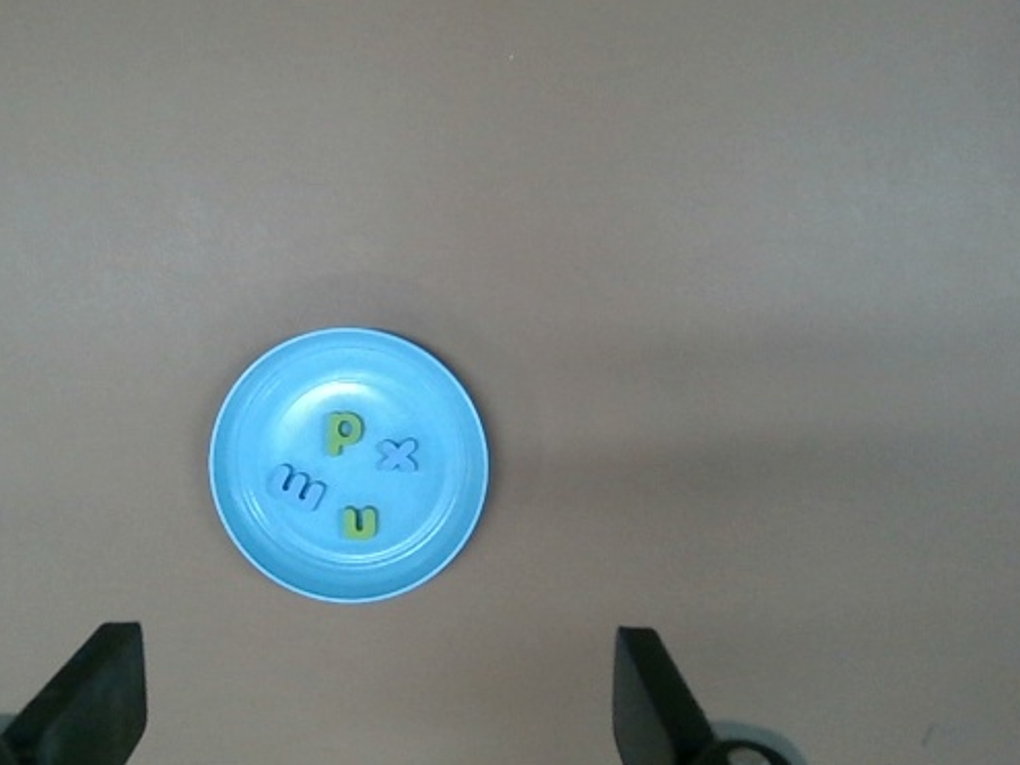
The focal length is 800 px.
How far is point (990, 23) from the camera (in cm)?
55.9
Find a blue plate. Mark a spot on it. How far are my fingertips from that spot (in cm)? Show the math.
Where the fingertips would meet: at (378, 671), depth ~ 16.4 cm
Blue plate: at (351, 469), depth ~ 59.0 cm
Ahead = object depth - fingertip depth = 59.0 - 16.4 = 42.6 cm
Right of the fingertips ~ -4.7 cm
Down from the fingertips ~ 1.1 cm
Distance = sqrt(ahead**2 + right**2 + down**2) = sqrt(42.6**2 + (-4.7)**2 + 1.1**2) = 42.9 cm
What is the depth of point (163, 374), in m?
0.59
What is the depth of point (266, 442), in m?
0.59
